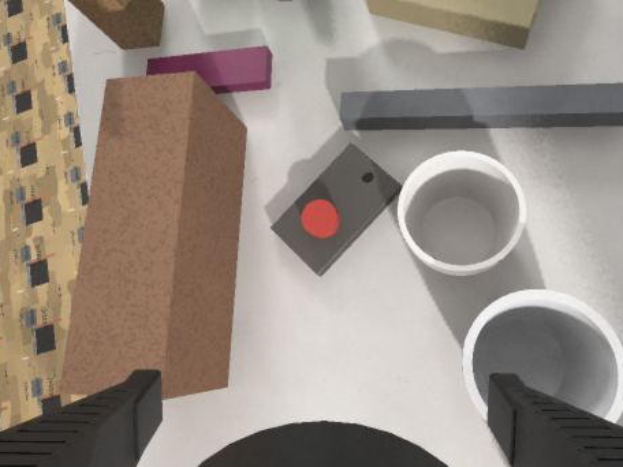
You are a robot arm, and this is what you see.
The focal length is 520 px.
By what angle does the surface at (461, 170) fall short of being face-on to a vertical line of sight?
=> roughly 86°
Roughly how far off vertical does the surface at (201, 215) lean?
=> roughly 0°
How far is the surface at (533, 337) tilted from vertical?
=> roughly 90°
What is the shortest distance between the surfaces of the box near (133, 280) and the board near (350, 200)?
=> roughly 2.3 centimeters
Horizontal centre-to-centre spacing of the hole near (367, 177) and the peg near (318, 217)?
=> roughly 3.7 centimeters
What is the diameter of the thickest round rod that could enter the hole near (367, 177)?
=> roughly 0.7 centimeters
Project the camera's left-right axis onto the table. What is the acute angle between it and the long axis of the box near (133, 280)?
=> roughly 88°
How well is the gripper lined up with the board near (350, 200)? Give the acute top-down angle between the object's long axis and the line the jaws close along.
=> roughly 46°
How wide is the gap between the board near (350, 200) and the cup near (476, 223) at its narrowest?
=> roughly 1.5 centimeters
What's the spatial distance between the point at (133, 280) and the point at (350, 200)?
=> roughly 12.6 centimeters
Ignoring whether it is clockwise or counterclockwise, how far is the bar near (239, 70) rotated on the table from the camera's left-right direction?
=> roughly 1°
